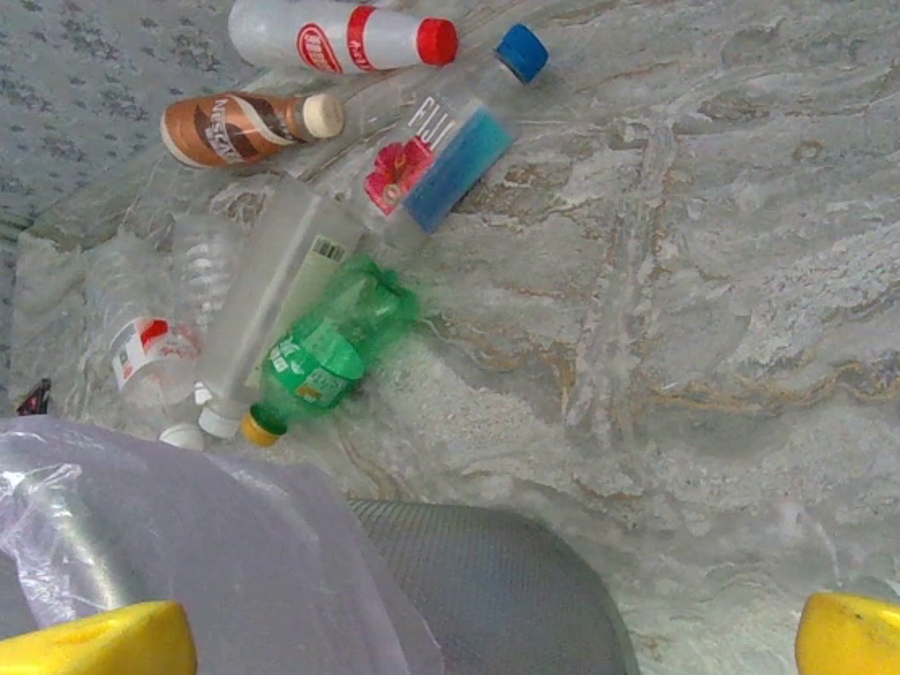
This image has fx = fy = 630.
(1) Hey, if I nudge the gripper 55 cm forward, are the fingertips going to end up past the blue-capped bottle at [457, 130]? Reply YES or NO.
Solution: YES.
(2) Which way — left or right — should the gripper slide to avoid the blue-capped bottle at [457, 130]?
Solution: right
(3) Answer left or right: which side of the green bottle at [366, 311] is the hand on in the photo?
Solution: right
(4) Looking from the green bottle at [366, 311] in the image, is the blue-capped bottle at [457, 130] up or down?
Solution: up
